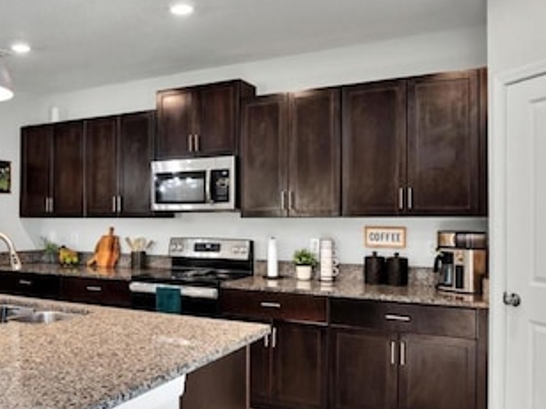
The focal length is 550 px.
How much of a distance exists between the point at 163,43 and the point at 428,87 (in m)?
1.76

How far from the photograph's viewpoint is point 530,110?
3.00 meters

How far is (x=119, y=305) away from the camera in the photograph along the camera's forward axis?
164 inches

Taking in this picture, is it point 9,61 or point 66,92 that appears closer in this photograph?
point 9,61

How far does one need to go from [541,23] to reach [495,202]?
0.88 metres

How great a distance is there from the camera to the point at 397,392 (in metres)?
3.44

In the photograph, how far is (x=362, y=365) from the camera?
3.50 meters

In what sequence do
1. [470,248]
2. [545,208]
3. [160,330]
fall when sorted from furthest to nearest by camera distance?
1. [470,248]
2. [545,208]
3. [160,330]

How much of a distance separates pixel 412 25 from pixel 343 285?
175 cm

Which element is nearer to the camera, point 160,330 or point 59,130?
point 160,330

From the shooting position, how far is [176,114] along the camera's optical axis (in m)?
4.34

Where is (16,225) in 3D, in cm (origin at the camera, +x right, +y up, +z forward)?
(-253, -21, 503)

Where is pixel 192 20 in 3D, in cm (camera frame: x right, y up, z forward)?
(-52, 116, 344)

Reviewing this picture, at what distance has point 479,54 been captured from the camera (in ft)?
12.8

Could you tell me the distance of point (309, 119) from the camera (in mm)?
3950

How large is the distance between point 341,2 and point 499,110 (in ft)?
3.41

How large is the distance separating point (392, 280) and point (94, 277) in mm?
2228

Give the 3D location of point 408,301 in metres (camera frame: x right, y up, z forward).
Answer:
(0.74, -0.56, 3.37)

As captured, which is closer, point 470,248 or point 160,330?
point 160,330

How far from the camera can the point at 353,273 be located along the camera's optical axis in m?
4.14

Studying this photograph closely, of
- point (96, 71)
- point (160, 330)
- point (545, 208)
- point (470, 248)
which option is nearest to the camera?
point (160, 330)

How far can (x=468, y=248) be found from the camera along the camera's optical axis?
3.53 m

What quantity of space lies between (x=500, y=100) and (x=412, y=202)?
82 centimetres
